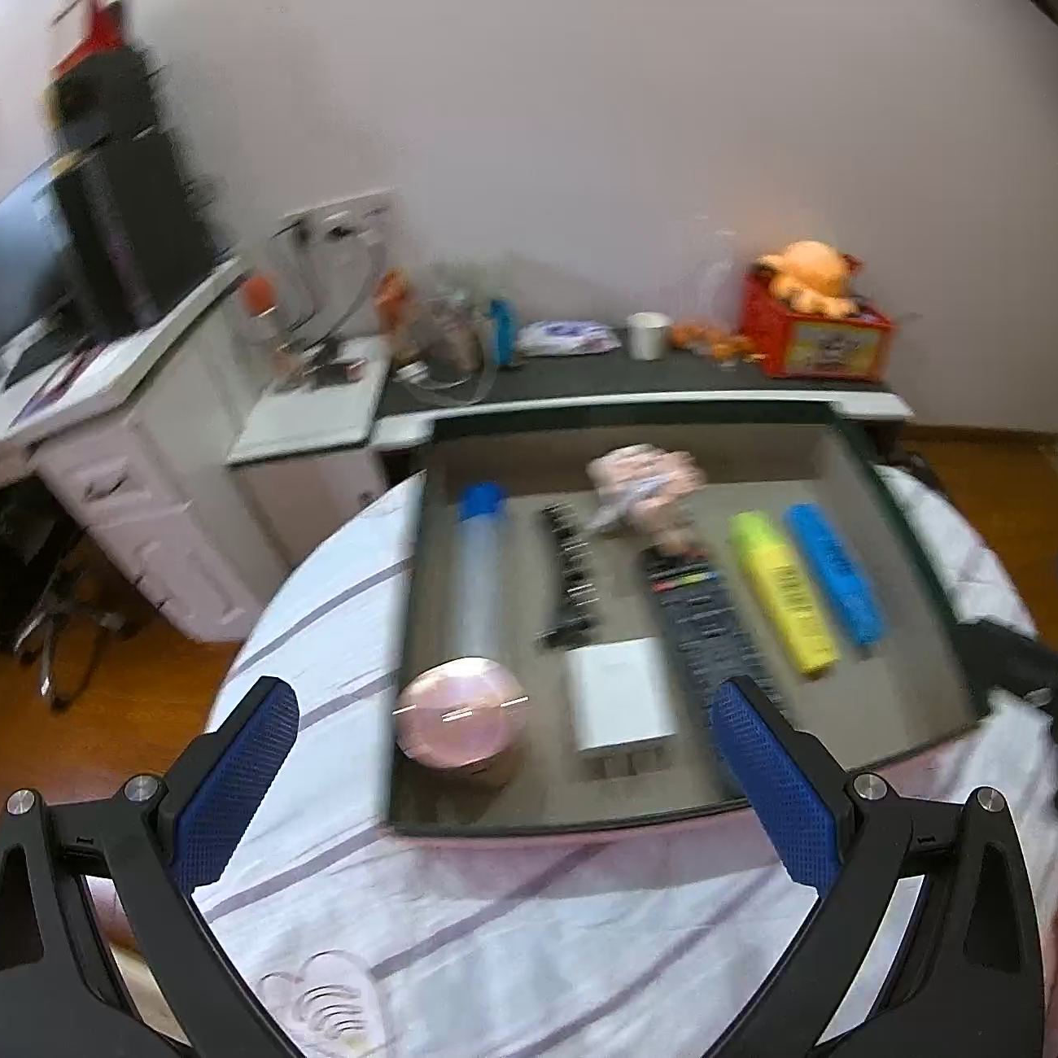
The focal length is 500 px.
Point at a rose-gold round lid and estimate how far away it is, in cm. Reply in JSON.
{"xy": [461, 714], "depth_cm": 18.2}
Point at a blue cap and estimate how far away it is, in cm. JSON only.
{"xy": [483, 497], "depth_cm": 29.3}
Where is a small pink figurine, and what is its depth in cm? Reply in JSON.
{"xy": [641, 483], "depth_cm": 26.6}
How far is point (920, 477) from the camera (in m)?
1.192
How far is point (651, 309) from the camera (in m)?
1.037
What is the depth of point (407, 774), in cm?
17.8
